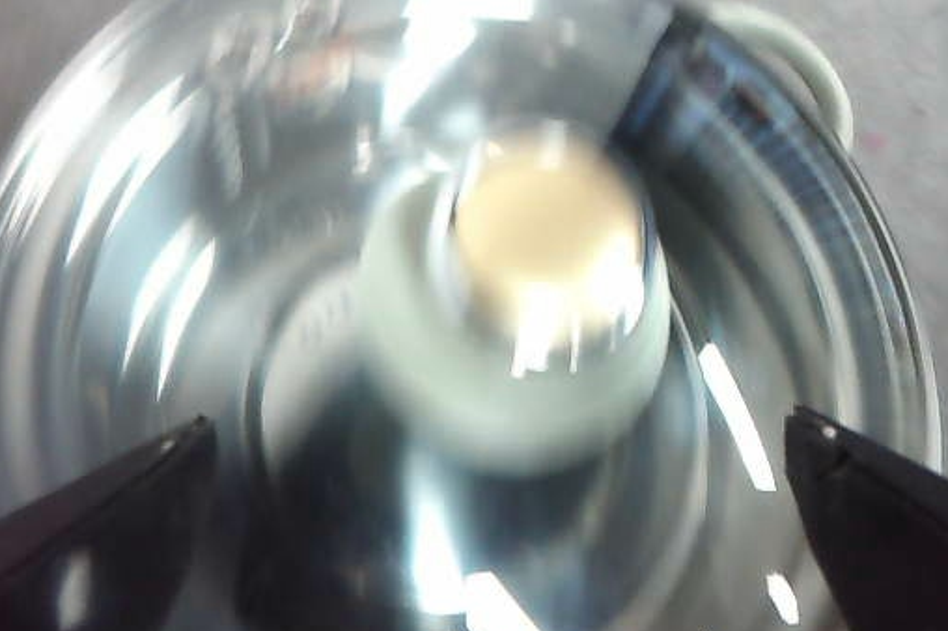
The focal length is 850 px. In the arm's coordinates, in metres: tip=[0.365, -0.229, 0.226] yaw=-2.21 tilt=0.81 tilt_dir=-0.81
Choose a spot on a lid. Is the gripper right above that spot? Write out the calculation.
Lid: pixel (411, 196)
Spot straight below the gripper: (410, 574)
Error right in the picture ≈ -0.014 m
Error up in the picture ≈ 0.059 m
Picture right, in the arm's axes = (cos(yaw), sin(yaw)) = (cos(-2.21), sin(-2.21)) = (-0.597, -0.803)
Picture up, in the arm's axes = (-sin(yaw), cos(yaw)) = (0.803, -0.597)
Move = error right × picture right + error up × picture up = -0.014 × (-0.597, -0.803) + 0.059 × (0.803, -0.597) = (0.056, -0.024) m
New position = tip + move = (0.365, -0.229) + (0.056, -0.024) = (0.421, -0.253) m
Distance to move = √(0.056² + (-0.024)²) = 0.061 m
Lined up (within 0.02 m)? 0.061 ≥ 0.02, so no
